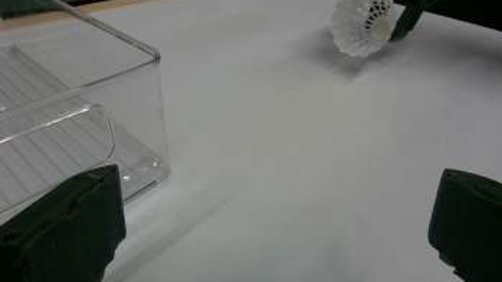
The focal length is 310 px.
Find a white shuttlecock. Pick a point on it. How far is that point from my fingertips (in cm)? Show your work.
Where the fingertips would meet: pixel (274, 187), depth ≈ 11.4 cm
White shuttlecock: pixel (364, 15), depth ≈ 31.0 cm
Forward = object depth - fingertip depth = 31.0 - 11.4 = 19.6 cm
Right of the fingertips ≈ 10.7 cm
Down from the fingertips ≈ -16.0 cm
Straight-line distance = sqrt(forward^2 + right^2 + down^2) = sqrt(19.6^2 + 10.7^2 + (-16.0)^2) = 27.5 cm
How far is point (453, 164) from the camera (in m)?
0.233
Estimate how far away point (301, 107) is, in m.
0.273
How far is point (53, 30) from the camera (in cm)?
22.4
